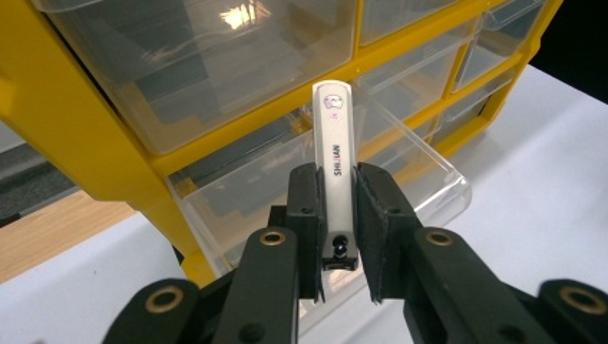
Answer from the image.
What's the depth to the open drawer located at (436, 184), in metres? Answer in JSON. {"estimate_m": 0.151}
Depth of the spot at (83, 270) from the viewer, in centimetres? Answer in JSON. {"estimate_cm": 33.2}
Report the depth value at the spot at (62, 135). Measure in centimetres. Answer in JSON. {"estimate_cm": 10.0}
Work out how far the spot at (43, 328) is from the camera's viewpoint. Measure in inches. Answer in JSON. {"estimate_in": 11.8}
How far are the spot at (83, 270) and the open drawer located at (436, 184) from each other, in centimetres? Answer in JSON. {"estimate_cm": 36.6}
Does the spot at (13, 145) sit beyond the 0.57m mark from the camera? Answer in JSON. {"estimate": true}
